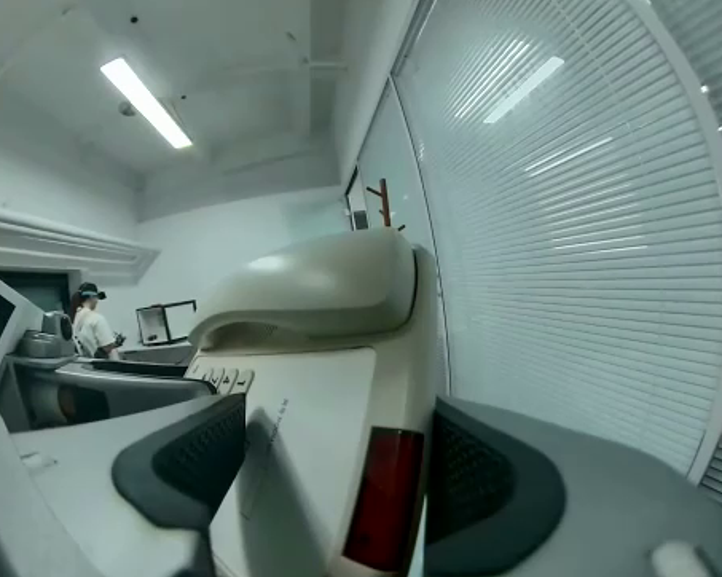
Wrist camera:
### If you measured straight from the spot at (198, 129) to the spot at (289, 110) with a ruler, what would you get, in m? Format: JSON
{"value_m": 1.23}

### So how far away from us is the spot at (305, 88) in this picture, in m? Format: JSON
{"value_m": 2.10}

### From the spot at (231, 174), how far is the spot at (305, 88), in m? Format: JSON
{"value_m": 1.58}

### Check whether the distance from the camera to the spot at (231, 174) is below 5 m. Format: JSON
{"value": true}

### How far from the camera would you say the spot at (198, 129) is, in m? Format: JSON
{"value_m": 2.30}

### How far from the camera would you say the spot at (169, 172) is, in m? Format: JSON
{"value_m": 2.69}

